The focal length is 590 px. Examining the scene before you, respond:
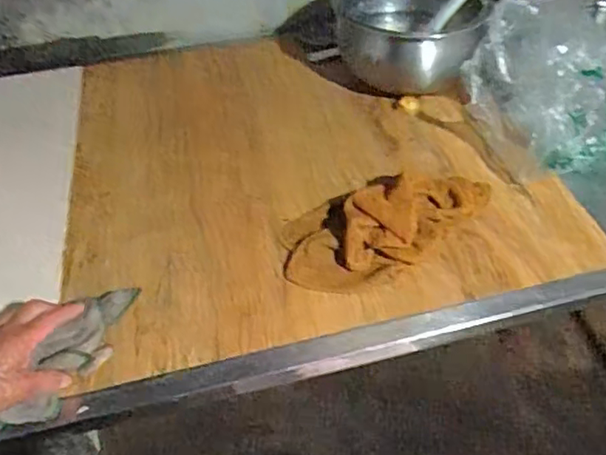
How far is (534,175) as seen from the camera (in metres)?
0.72

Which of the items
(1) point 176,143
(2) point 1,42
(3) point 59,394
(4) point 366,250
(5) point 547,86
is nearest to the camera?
(3) point 59,394

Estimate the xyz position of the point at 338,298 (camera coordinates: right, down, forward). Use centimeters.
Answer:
(3.9, 7.5, 63.8)

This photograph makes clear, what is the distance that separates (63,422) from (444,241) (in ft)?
1.38

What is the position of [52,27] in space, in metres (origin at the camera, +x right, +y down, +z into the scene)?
(-0.410, -0.329, 0.964)

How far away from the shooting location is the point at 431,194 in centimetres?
67.9

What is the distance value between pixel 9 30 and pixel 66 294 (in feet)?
1.77

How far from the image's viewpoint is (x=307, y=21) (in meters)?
0.98

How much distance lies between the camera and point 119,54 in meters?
0.99

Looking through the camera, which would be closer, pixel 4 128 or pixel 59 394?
pixel 59 394

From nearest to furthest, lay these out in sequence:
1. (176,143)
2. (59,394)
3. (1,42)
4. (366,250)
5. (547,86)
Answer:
1. (59,394)
2. (366,250)
3. (547,86)
4. (176,143)
5. (1,42)

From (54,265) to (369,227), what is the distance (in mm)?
490

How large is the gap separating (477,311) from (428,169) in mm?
249

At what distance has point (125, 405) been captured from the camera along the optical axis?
0.57 m

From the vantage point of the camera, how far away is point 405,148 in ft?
2.69

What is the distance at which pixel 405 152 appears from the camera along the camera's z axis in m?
0.82

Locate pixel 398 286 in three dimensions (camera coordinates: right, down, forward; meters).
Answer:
(0.104, 0.063, 0.638)

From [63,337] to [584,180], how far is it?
25.44 inches

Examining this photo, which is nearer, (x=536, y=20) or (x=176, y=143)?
(x=536, y=20)

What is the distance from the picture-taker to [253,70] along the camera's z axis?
0.99m

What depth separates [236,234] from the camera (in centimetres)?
71.8

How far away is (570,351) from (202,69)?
1.07 m

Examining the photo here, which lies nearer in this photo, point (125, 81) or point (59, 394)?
point (59, 394)
